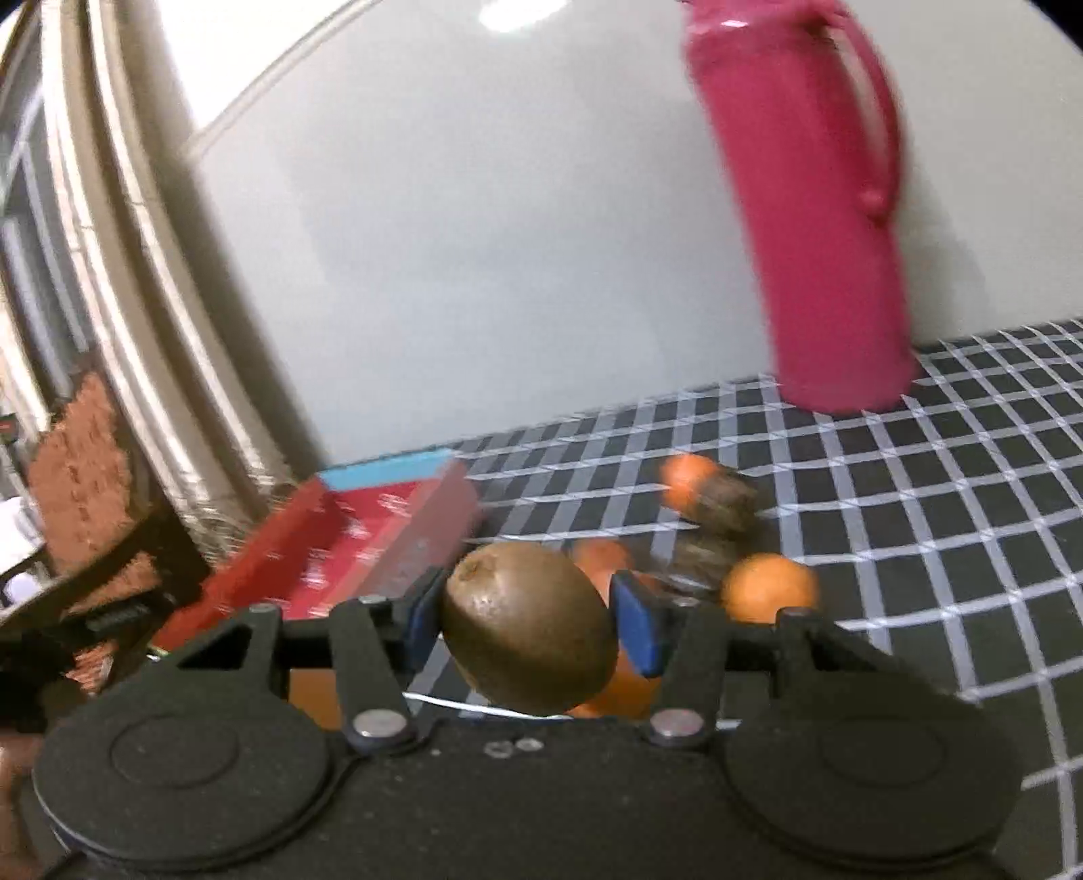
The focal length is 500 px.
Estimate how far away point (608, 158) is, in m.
0.399
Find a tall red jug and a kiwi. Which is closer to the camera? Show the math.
Tall red jug: pixel (813, 179), depth: about 25.0 cm
Kiwi: pixel (528, 631), depth: about 10.9 cm
Comparison: 10.9 < 25.0
Closer to the camera: kiwi
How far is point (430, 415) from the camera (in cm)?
62.6
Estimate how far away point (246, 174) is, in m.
0.533
